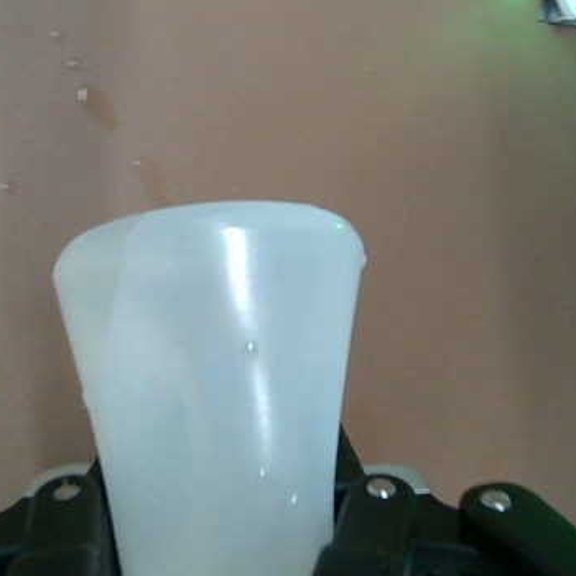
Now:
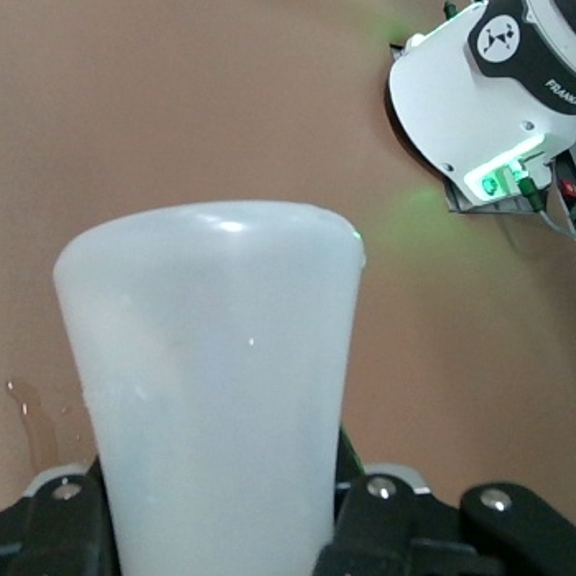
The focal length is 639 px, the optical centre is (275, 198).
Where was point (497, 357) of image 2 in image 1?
[548, 173]
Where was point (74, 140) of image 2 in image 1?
out of view
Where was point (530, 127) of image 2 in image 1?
out of view
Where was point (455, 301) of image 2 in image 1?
[523, 116]
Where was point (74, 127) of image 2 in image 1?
out of view
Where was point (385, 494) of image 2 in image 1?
on the gripper
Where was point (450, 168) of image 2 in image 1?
out of view
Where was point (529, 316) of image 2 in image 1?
out of view
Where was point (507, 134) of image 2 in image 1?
out of view
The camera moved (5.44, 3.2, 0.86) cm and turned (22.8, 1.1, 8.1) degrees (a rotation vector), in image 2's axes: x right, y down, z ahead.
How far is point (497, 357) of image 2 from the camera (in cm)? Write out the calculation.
Same point in image 1: (548, 173)
Lens distortion: small
Without the rotation = (548, 173) rotated by (-22.8, -1.1, -8.1) degrees = (560, 395)
Disparity in x = 560 − 497 = 63 px
Pixels from centre = 560 − 275 = 285 px
Depth = (focal length × move right − pixels from centre × move ahead) ÷ disparity = (639 × 5.44 − 285 × 0.86) ÷ 63 = (3476.16 − 245.1) ÷ 63 = 3231.06 ÷ 63 = 51.3 cm
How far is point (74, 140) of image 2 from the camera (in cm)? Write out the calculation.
Same point in image 1: out of view, so can't triangulate
Depth by eye ≈ 38.2 cm
